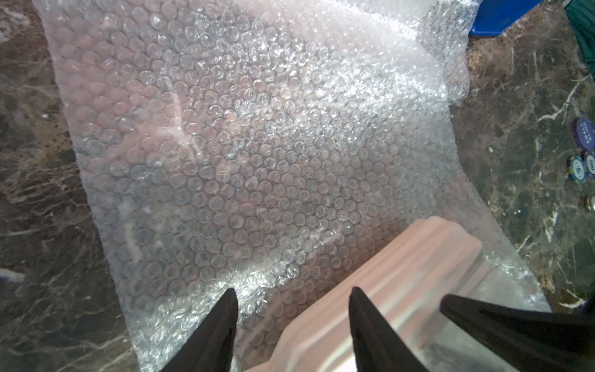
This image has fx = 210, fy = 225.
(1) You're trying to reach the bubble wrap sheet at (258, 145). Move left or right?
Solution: Left.
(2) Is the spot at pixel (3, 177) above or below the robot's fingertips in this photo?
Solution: Above.
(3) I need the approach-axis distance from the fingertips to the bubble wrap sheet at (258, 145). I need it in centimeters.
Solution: Approximately 9 cm.
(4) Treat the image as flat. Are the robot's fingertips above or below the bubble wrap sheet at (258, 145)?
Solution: Below.
